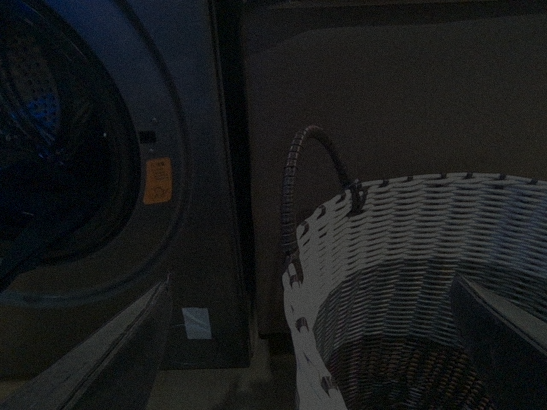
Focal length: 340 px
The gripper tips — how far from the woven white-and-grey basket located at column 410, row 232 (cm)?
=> 34.7
